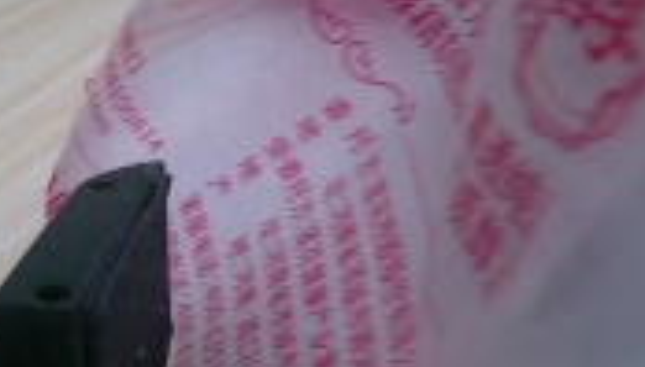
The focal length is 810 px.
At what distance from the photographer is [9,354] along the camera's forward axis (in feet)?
0.237

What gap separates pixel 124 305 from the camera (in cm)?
8.0

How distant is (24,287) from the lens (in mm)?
75

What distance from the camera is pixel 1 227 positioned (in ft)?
0.597

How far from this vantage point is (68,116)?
0.676 feet

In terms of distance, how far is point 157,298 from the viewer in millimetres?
93

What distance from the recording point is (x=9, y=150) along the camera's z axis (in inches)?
7.76
